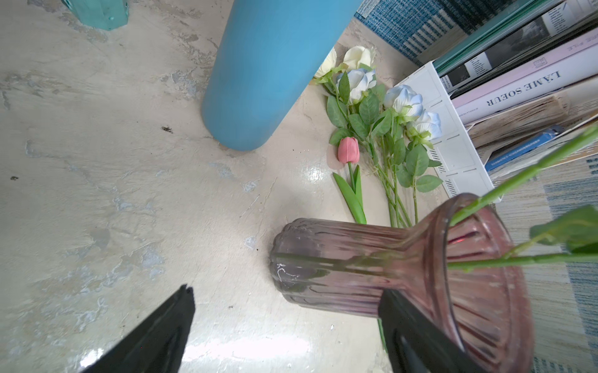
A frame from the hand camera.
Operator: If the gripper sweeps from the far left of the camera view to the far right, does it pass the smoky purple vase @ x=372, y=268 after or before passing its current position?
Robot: After
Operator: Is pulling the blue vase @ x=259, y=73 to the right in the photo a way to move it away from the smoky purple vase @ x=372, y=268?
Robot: No
